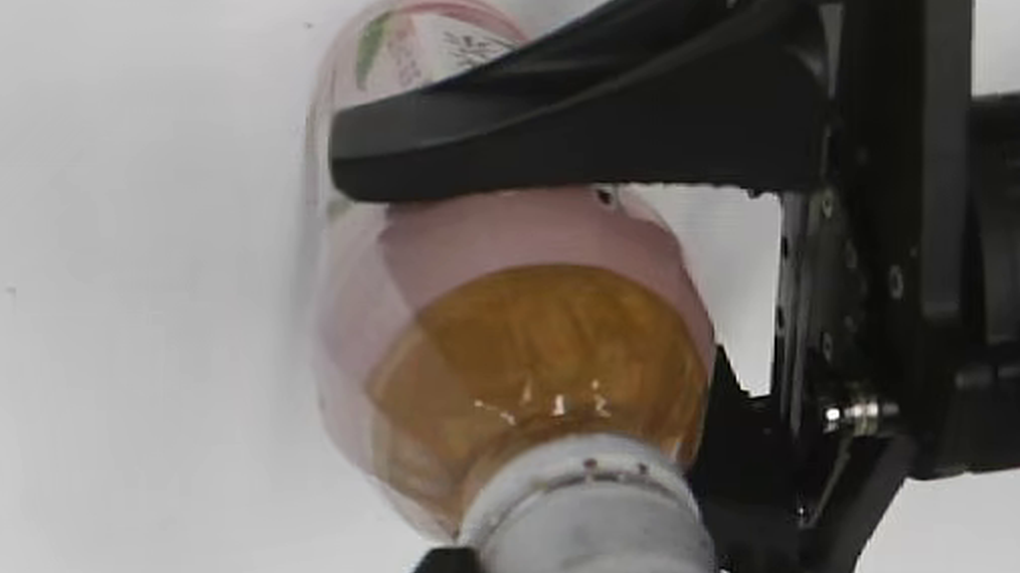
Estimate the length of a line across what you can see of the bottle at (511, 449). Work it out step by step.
True size: about 5.6 cm
Endpoints: (350, 459), (699, 439)
Apparent size = sqrt((699 - 350)^2 + (459 - 439)^2) = 350 px
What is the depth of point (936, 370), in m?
0.152
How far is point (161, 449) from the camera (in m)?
0.320
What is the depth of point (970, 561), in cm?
48.4
